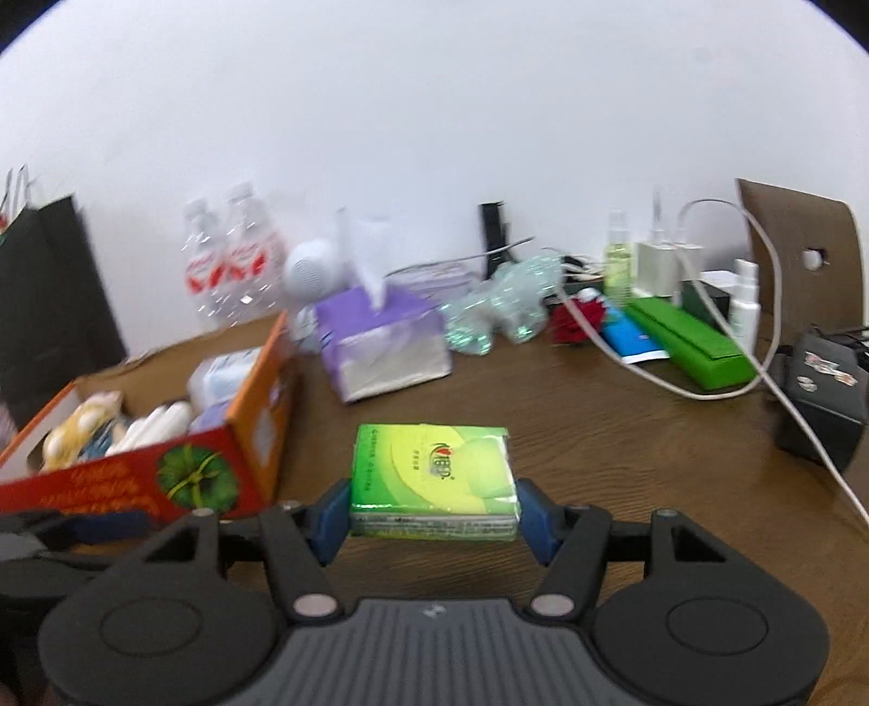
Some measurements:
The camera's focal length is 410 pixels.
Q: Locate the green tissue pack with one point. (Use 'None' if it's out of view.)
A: (432, 478)
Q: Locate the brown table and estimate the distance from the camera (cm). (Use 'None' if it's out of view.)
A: (598, 435), 25cm
